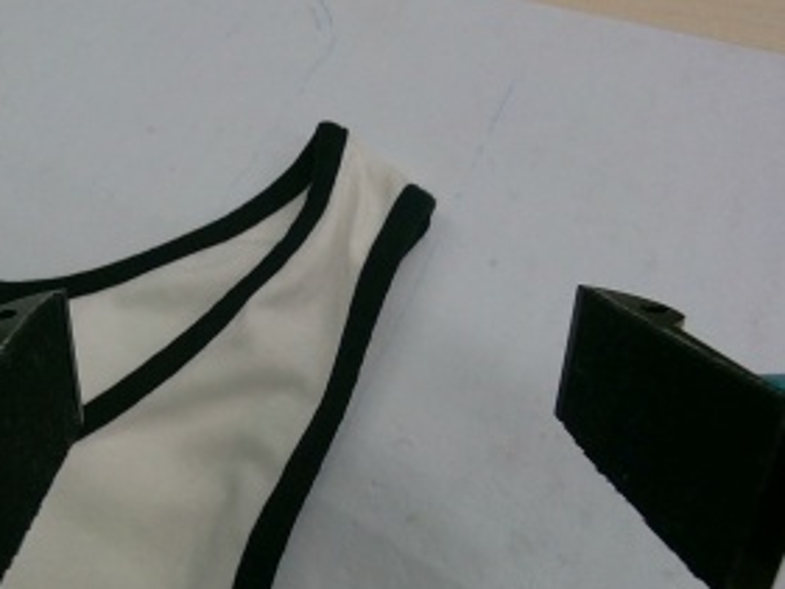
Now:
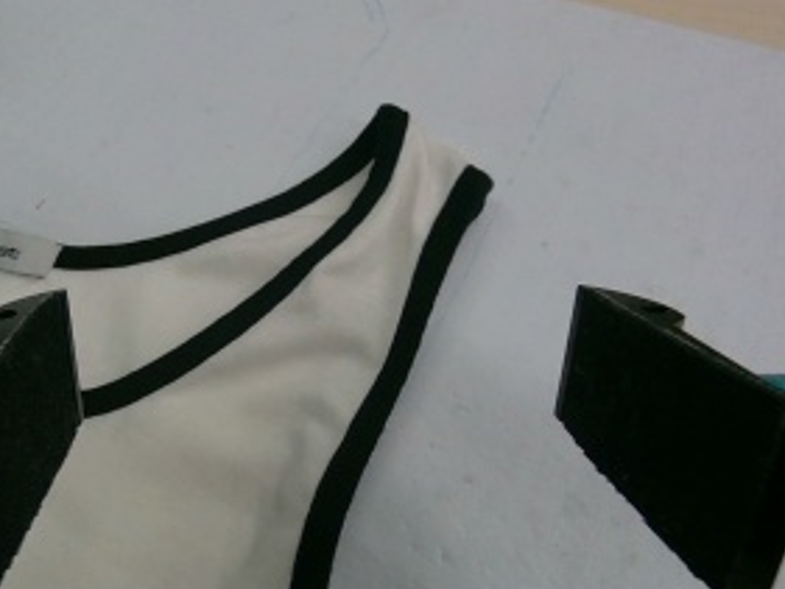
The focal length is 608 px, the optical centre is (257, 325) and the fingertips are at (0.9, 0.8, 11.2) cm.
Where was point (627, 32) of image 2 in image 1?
[581, 31]
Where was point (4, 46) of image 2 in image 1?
out of view
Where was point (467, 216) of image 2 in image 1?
[407, 239]
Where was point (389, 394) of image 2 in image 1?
[325, 434]
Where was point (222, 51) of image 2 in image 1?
[165, 67]
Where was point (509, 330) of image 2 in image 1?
[456, 356]
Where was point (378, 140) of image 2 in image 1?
[316, 161]
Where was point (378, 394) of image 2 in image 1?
[314, 434]
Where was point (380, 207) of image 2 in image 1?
[317, 232]
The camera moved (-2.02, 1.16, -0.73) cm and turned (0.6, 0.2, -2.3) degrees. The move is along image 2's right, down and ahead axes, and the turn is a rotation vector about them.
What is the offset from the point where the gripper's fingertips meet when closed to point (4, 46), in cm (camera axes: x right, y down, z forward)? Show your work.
Match in image 1: out of view, so can't triangulate
Depth ≈ 27.7 cm
Right of the camera ≈ -11.7 cm
Down from the camera ≈ -12.9 cm
Offset = (right, down, depth) − fingertips = (-11.7, -12.9, 27.7) − (0.9, 0.8, 11.2) = (-12.6, -13.7, 16.5) cm
Between the fingers? no
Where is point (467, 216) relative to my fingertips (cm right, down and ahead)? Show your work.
Match in image 1: (407, 239)
Lens distortion: small
With the camera's turn undone = (407, 239) rotated by (-0.6, -0.2, 2.3) degrees = (408, 252)
Disparity in x = 408 − 467 = -59 px
Pixels from centre = 408 − 257 = 151 px
Depth = (focal length × move right − pixels from centre × move ahead) ÷ disparity = (608 × (-2.02) − 151 × (-0.73)) ÷ (-59) = (-1228.16 − (-110.23)) ÷ (-59) = -1117.93 ÷ (-59) = 18.9 cm
Right of the camera = (x − centre x) × depth ÷ focal length = (467 − 257) × 18.9 ÷ 608 = 6.5 cm
Down from the camera = (y − centre y) × depth ÷ focal length = (216 − 325) × 18.9 ÷ 608 = -3.4 cm
Offset = (right, down, depth) − fingertips = (6.5, -3.4, 18.9) − (0.9, 0.8, 11.2) = (5.6, -4.2, 7.7) cm
Between the fingers? no
